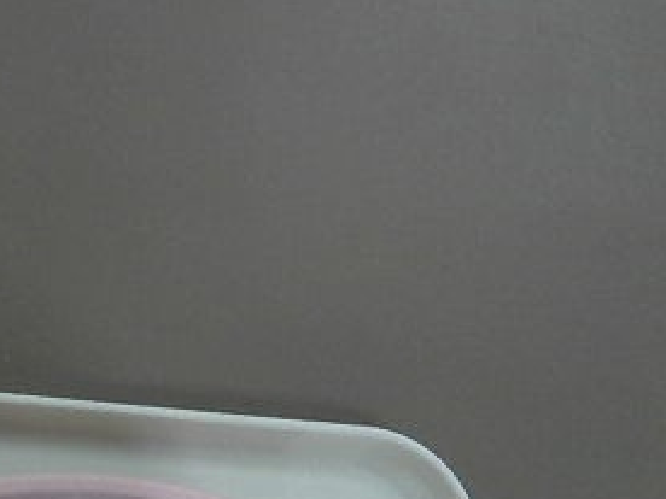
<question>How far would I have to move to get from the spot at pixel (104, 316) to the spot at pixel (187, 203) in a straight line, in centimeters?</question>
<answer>4.1</answer>
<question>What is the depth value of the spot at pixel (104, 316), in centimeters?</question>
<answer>31.0</answer>
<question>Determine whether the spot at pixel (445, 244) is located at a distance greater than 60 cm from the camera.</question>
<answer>no</answer>
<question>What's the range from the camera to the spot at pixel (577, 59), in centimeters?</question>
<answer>37.2</answer>
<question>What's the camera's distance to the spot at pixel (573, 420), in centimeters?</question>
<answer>34.4</answer>
